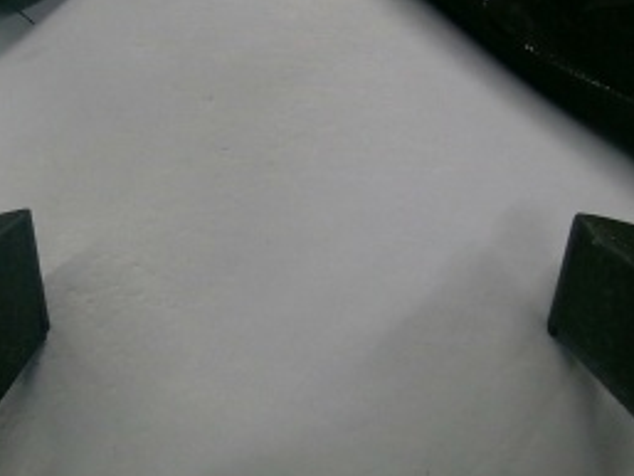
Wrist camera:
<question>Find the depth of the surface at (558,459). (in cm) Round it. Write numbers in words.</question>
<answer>Nine centimetres.</answer>
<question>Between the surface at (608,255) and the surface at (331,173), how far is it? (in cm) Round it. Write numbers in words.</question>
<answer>Five centimetres.</answer>
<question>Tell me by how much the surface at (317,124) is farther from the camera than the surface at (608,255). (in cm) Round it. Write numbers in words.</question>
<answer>Four centimetres.</answer>
